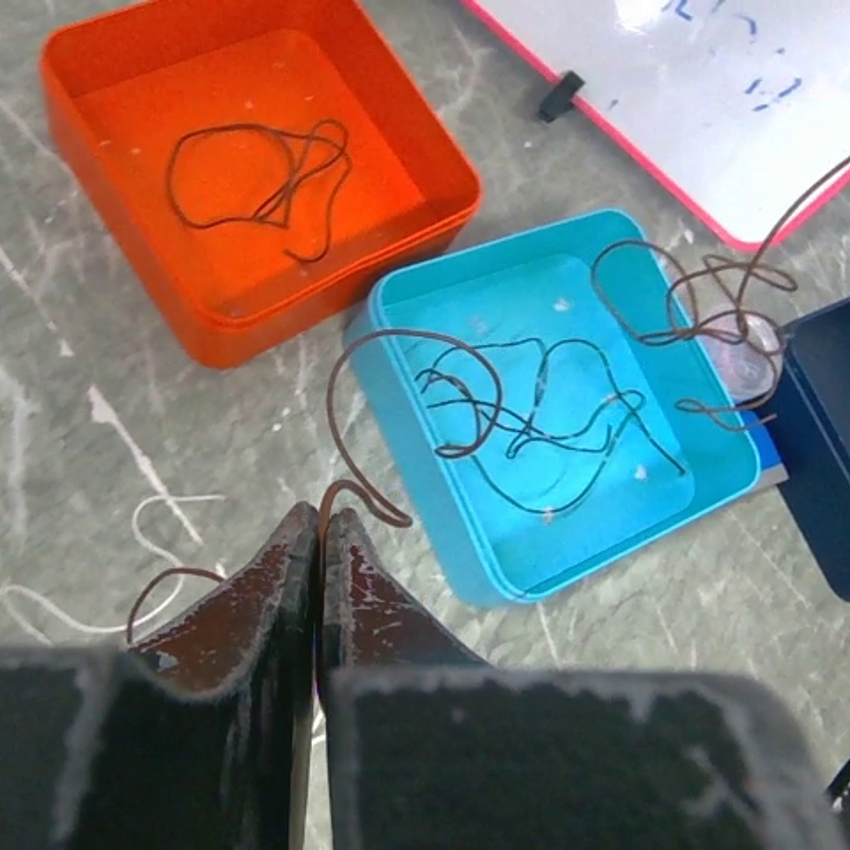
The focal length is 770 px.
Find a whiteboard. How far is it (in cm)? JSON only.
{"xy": [742, 89], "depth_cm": 47.5}
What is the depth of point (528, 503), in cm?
44.6
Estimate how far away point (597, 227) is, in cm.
46.8
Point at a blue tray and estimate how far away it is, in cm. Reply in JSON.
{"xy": [502, 293], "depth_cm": 48.1}
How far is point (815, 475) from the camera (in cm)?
47.2
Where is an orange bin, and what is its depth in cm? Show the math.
Pixel: (169, 69)
Endpoints: (109, 229), (392, 51)
Apparent span = √((392 − 109)² + (229 − 51)²) = 334 px
Actual span ≈ 19.4 cm
Distance = focal length × actual span ÷ apparent span = 770 × 19.4 ÷ 334 = 44.7 cm
